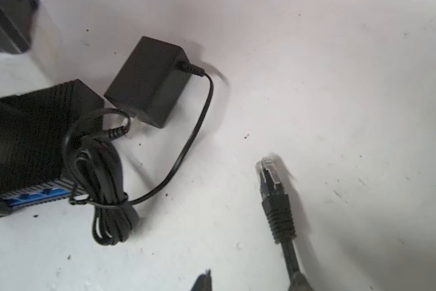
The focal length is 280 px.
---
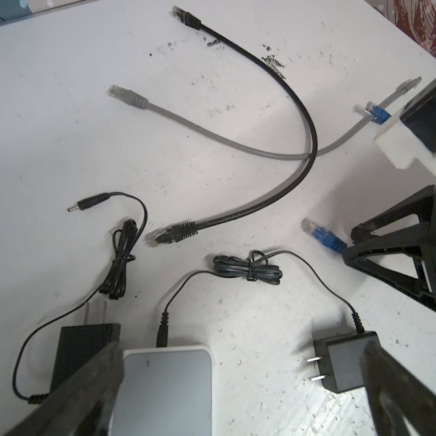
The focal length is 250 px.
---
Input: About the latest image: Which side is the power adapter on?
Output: right
